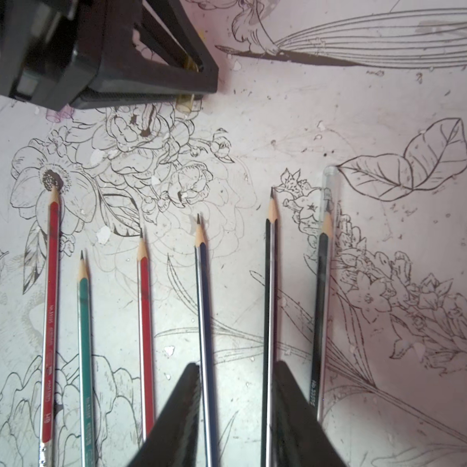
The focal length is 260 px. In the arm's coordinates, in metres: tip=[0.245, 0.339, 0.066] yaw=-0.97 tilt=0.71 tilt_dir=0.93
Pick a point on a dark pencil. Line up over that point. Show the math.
Dark pencil: pixel (270, 255)
Spot straight below the gripper: (261, 346)
Error right in the image ≈ 0.006 m
Error up in the image ≈ 0.048 m
Image right, in the arm's axes = (cos(yaw), sin(yaw)) = (cos(-0.97), sin(-0.97)) = (0.565, -0.825)
Image up, in the arm's axes = (-sin(yaw), cos(yaw)) = (0.825, 0.565)
Move = error right × image right + error up × image up = 0.006 × (0.565, -0.825) + 0.048 × (0.825, 0.565) = (0.043, 0.022) m
New position = tip + move = (0.245, 0.339) + (0.043, 0.022) = (0.288, 0.361) m
Distance to move = √(0.043² + 0.022²) = 0.048 m
Lined up to begin with (within 0.02 m)? 0.048 ≥ 0.02, so no
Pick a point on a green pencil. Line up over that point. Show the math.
Green pencil: pixel (83, 283)
Spot straight below the gripper: (261, 346)
Error right in the image ≈ -0.121 m
Error up in the image ≈ 0.032 m
Image right, in the arm's axes = (cos(yaw), sin(yaw)) = (cos(-0.97), sin(-0.97)) = (0.565, -0.825)
Image up, in the arm's axes = (-sin(yaw), cos(yaw)) = (0.825, 0.565)
Move = error right × image right + error up × image up = -0.121 × (0.565, -0.825) + 0.032 × (0.825, 0.565) = (-0.042, 0.118) m
New position = tip + move = (0.245, 0.339) + (-0.042, 0.118) = (0.203, 0.457) m
Distance to move = √((-0.042)² + 0.118²) = 0.125 m
Lined up to begin with (within 0.02 m)? 0.125 ≥ 0.02, so no
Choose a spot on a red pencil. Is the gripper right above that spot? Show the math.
Red pencil: pixel (52, 239)
Spot straight below the gripper: (261, 346)
Error right in the image ≈ -0.151 m
Error up in the image ≈ 0.061 m
Image right, in the arm's axes = (cos(yaw), sin(yaw)) = (cos(-0.97), sin(-0.97)) = (0.565, -0.825)
Image up, in the arm's axes = (-sin(yaw), cos(yaw)) = (0.825, 0.565)
Move = error right × image right + error up × image up = -0.151 × (0.565, -0.825) + 0.061 × (0.825, 0.565) = (-0.035, 0.159) m
New position = tip + move = (0.245, 0.339) + (-0.035, 0.159) = (0.210, 0.498) m
Distance to move = √((-0.035)² + 0.159²) = 0.163 m
Lined up (within 0.02 m)? 0.163 ≥ 0.02, so no
